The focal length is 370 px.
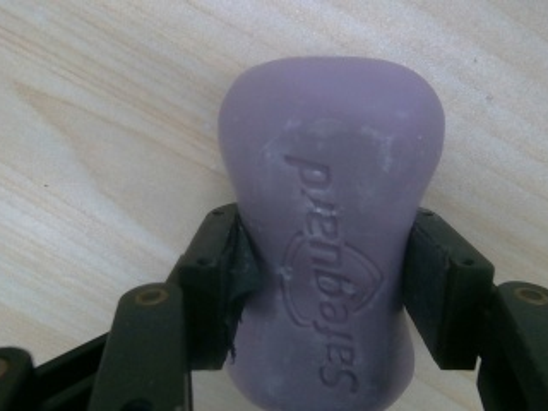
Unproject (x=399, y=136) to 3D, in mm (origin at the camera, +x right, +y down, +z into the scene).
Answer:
(24, -13, 69)

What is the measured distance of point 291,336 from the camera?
80 mm

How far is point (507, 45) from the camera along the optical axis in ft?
0.33

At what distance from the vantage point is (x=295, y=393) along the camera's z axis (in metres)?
0.08

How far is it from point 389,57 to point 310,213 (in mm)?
58

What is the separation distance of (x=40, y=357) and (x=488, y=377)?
0.464ft

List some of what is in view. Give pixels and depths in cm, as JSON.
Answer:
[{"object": "purple soap", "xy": [333, 213], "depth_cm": 7.3}, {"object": "table", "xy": [52, 129], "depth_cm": 11.2}]

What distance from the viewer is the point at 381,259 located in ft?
0.25

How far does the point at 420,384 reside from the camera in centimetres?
13.1

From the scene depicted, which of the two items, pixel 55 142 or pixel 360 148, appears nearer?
pixel 360 148

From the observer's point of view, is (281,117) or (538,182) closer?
(281,117)

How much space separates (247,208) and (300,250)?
0.01 meters

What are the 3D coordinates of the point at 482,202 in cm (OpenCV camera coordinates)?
(6.4, -0.1, 11.3)

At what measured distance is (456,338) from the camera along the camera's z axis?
0.07 meters

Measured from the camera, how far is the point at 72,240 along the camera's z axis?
122mm

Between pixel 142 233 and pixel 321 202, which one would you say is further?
pixel 142 233

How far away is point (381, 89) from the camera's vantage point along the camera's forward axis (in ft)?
0.23

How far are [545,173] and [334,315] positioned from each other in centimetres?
8.3
